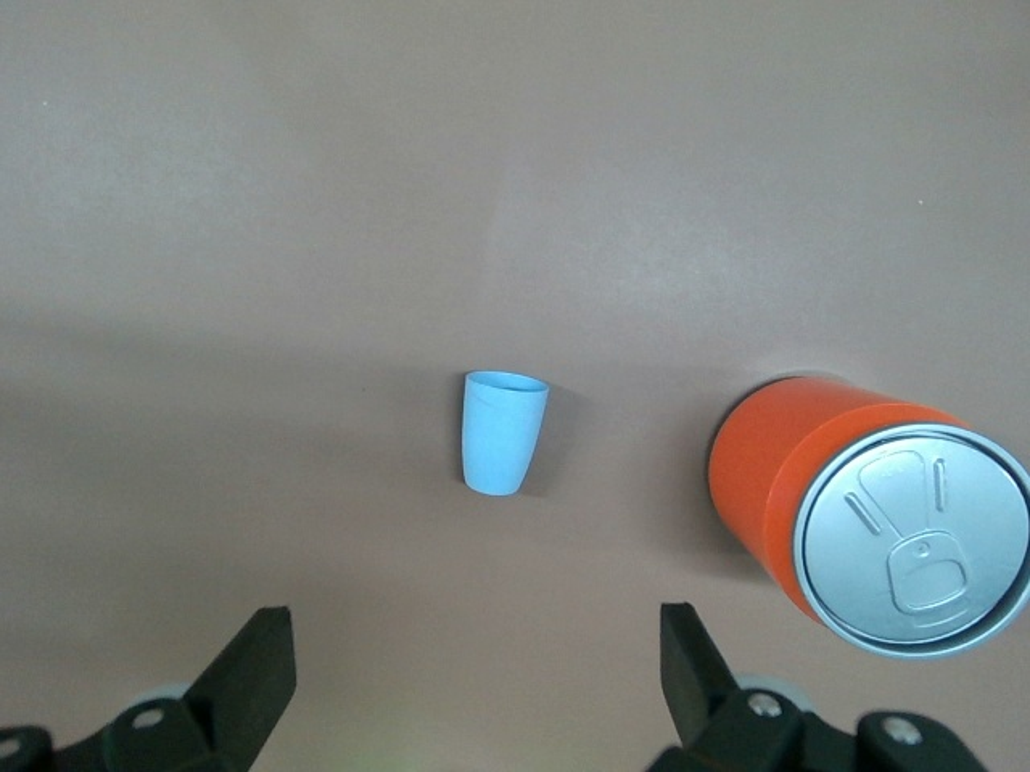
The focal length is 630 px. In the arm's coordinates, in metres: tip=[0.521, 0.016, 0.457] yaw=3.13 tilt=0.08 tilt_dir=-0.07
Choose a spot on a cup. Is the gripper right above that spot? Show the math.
Cup: at (506, 402)
Where the gripper would land: (539, 403)
Error right in the picture ≈ -0.029 m
Error up in the picture ≈ 0.003 m
Picture right, in the arm's axes = (cos(yaw), sin(yaw)) = (cos(3.13), sin(3.13)) = (-1.000, 0.012)
Picture up, in the arm's axes = (-sin(yaw), cos(yaw)) = (-0.012, -1.000)
Move = error right × picture right + error up × picture up = -0.029 × (-1.000, 0.012) + 0.003 × (-0.012, -1.000) = (0.029, -0.003) m
New position = tip + move = (0.521, 0.016) + (0.029, -0.003) = (0.550, 0.013) m
Distance to move = √(0.029² + (-0.003)²) = 0.029 m
Lined up (within 0.02 m)? 0.029 ≥ 0.02, so no
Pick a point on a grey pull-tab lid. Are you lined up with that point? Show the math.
Grey pull-tab lid: at (913, 523)
Where the gripper would land: (539, 403)
Error right in the picture ≈ 0.256 m
Error up in the picture ≈ -0.061 m
Picture right, in the arm's axes = (cos(yaw), sin(yaw)) = (cos(3.13), sin(3.13)) = (-1.000, 0.012)
Picture up, in the arm's axes = (-sin(yaw), cos(yaw)) = (-0.012, -1.000)
Move = error right × picture right + error up × picture up = 0.256 × (-1.000, 0.012) + (-0.061) × (-0.012, -1.000) = (-0.255, 0.064) m
New position = tip + move = (0.521, 0.016) + (-0.255, 0.064) = (0.266, 0.080) m
Distance to move = √((-0.255)² + 0.064²) = 0.263 m
Lined up (within 0.02 m)? 0.263 ≥ 0.02, so no
